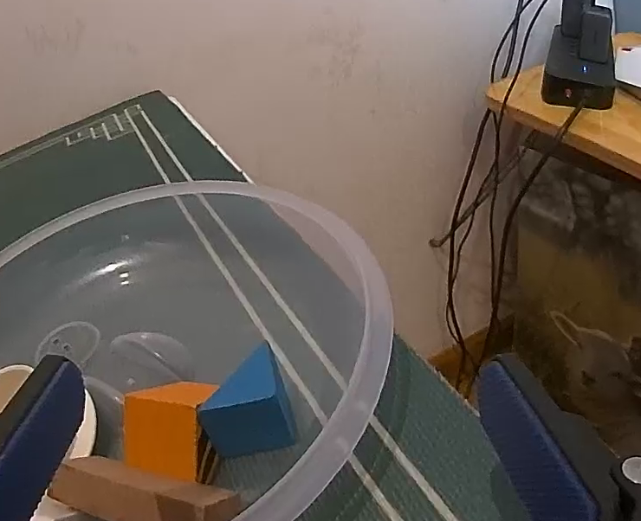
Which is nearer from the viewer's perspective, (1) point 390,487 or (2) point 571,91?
(1) point 390,487

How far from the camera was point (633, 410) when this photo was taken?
2.195 feet

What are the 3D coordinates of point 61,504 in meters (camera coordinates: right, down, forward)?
(-0.082, 0.082, 0.146)

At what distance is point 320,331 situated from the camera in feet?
0.746

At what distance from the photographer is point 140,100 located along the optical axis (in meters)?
0.524

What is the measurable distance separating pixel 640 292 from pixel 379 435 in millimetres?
559

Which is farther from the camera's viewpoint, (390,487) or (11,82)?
(11,82)

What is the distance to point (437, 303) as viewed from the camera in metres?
0.892

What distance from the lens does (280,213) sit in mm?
257

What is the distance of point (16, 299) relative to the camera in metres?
0.254

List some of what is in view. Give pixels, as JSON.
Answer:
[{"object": "clear plastic bowl", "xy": [352, 424]}]

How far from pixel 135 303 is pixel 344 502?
153 millimetres

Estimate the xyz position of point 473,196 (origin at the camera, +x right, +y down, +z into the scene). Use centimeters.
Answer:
(23.6, -9.4, 79.4)

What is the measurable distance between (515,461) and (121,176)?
36.8 cm

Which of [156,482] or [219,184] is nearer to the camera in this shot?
[156,482]

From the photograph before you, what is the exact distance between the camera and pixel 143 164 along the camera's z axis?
39.9 centimetres

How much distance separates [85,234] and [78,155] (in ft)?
0.674

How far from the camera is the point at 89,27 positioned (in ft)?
1.593
